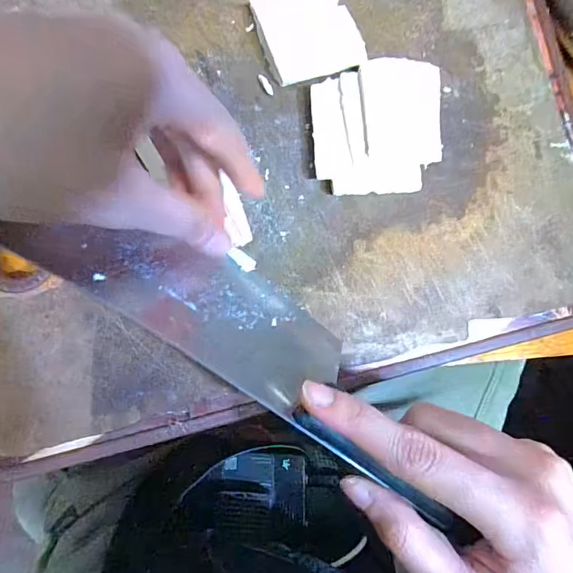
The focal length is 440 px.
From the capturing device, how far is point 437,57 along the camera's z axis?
26.8cm

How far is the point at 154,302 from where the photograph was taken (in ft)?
0.522

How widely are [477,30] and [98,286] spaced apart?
26.9 cm

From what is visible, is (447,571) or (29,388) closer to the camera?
(447,571)

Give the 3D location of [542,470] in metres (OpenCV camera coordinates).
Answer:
(0.087, 0.063, 0.150)

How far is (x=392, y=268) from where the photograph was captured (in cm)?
25.2

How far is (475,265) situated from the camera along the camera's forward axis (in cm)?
25.8

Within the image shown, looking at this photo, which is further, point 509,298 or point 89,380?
point 509,298

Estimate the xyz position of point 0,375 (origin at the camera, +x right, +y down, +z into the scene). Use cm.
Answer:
(-14.6, 4.6, 22.0)

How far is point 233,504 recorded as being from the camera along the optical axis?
0.323 meters

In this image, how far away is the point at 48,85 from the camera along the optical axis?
118mm

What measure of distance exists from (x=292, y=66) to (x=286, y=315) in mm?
145

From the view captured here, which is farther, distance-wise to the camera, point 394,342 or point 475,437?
point 394,342

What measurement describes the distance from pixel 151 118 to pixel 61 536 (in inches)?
15.11

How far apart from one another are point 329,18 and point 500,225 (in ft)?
0.510

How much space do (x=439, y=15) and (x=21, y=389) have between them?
318mm

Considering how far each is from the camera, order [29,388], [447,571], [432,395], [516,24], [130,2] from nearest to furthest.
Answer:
1. [447,571]
2. [29,388]
3. [130,2]
4. [516,24]
5. [432,395]

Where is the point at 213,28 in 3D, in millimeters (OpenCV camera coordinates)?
(-42, -147, 253)

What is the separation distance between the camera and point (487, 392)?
47.2 cm

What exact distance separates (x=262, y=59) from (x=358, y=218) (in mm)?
106

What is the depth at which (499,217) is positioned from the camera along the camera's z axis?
0.865 ft

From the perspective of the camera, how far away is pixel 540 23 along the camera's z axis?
28.0cm

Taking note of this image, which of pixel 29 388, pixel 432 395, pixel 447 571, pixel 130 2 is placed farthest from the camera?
pixel 432 395
